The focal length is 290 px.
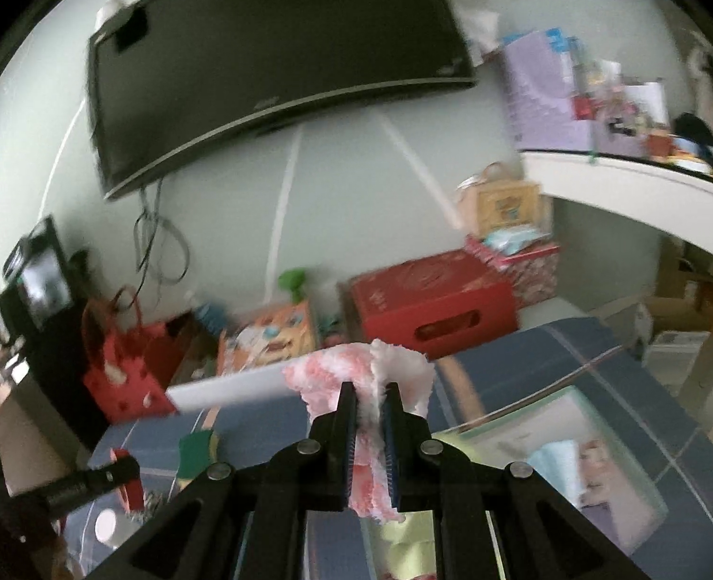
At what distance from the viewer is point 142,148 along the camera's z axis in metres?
0.442

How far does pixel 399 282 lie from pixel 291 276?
26.2 cm

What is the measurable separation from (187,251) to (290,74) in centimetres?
51.8

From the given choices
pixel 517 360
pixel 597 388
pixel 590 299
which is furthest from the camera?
pixel 590 299

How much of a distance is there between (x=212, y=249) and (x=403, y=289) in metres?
0.505

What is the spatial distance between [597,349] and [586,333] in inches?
1.87

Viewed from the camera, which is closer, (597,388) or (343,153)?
(597,388)

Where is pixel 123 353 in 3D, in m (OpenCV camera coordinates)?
(-0.505, 0.124, 0.471)

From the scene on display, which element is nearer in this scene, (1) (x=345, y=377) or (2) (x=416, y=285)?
(1) (x=345, y=377)

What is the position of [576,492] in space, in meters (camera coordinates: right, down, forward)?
(0.204, 0.181, 0.160)

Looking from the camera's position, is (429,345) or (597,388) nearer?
(597,388)

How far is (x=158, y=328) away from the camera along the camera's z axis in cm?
56.6

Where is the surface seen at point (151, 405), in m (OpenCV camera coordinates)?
(-0.480, 0.254, 0.514)

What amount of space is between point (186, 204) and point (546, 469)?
0.873m

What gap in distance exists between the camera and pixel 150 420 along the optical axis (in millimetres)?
466

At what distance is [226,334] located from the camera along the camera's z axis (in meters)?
0.641

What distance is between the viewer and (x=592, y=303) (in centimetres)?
92.3

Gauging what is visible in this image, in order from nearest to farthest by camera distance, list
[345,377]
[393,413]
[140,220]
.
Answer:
[393,413], [345,377], [140,220]

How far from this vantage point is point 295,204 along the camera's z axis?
0.698m

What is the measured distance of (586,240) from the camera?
82.1 centimetres

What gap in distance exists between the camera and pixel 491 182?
0.648 meters

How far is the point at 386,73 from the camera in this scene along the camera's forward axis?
0.464 metres

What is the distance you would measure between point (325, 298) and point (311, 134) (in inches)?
16.85
